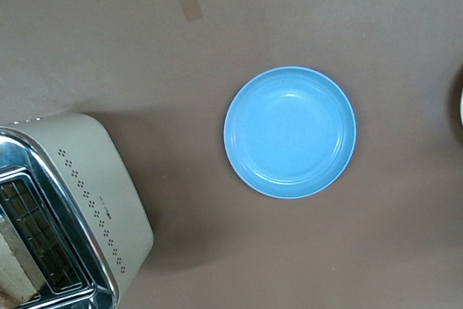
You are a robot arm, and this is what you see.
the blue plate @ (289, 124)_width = 7.8 inches.
